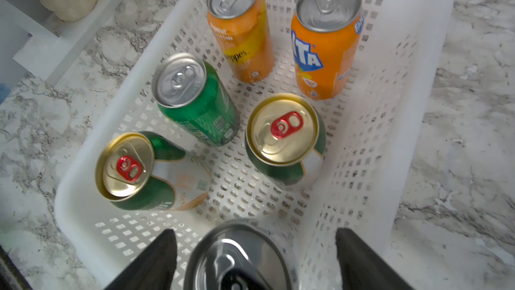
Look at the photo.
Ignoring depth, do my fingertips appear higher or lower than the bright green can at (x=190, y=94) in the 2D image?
lower

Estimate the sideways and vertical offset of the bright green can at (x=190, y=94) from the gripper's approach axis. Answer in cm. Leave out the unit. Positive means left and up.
(+5.5, +3.3)

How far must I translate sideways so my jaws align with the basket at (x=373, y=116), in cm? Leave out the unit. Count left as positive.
-11.8

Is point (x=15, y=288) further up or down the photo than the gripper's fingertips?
down

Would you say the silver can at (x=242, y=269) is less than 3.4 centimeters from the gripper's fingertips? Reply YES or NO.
YES

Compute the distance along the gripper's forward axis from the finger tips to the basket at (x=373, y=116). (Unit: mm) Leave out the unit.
121

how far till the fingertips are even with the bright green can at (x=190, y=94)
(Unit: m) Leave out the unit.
0.109

